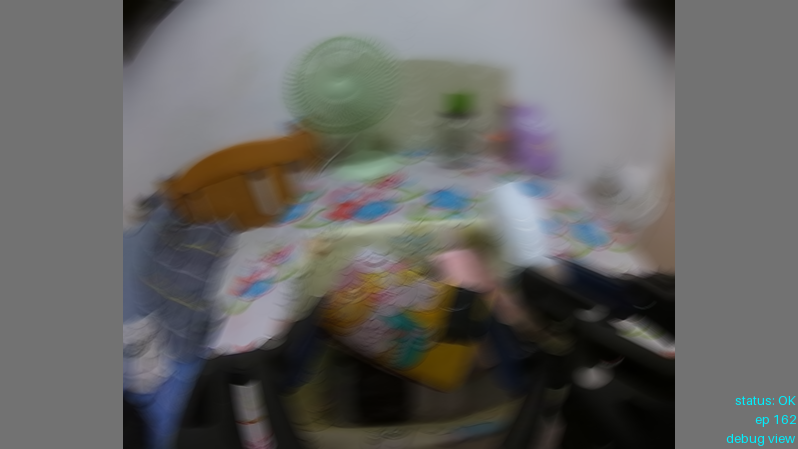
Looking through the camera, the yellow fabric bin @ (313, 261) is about 6 in away.
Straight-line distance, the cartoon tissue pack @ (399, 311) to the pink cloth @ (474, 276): 3 in.
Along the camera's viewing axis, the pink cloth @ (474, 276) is 6 in out.
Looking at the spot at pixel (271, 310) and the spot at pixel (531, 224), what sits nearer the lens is the spot at pixel (531, 224).
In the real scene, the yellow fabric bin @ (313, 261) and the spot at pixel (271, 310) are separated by 5 in, point to point.
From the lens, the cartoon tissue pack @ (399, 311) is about 4 in away.
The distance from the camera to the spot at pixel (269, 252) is 12 in.
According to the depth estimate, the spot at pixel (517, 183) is 5 in from the camera.
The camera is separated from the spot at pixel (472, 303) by 4 in.
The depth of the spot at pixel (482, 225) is 7 in.
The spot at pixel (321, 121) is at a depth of 15 in.
